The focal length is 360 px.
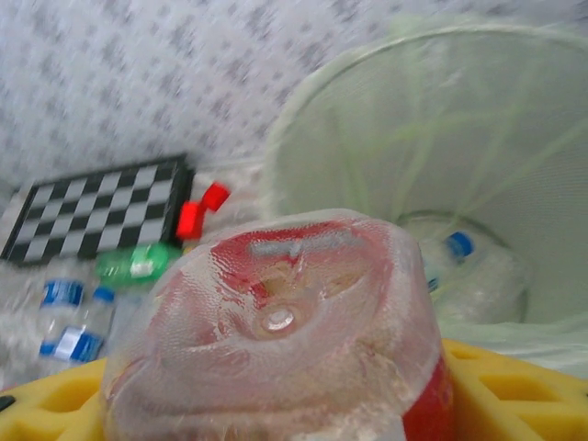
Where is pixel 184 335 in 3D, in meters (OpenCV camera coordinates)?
(-0.022, 0.022, 0.070)

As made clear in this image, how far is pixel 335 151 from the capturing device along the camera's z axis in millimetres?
349

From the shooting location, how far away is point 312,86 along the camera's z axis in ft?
0.97

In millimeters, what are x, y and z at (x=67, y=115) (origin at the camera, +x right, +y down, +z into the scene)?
(-409, -190, 638)

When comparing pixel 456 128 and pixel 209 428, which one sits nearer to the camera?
pixel 209 428

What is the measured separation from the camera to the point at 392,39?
303mm

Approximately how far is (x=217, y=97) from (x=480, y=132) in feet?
1.33

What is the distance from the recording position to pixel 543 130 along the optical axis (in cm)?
31.6

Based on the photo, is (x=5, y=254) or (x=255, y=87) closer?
(x=255, y=87)

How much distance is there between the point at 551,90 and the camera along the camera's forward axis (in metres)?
0.29

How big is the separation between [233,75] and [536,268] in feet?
1.59

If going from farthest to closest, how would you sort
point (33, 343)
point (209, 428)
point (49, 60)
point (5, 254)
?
1. point (5, 254)
2. point (33, 343)
3. point (49, 60)
4. point (209, 428)

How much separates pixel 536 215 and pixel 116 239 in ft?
1.99

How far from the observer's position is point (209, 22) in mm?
477

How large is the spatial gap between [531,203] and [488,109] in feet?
0.39

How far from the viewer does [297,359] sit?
61 millimetres

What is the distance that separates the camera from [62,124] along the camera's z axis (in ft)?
2.17
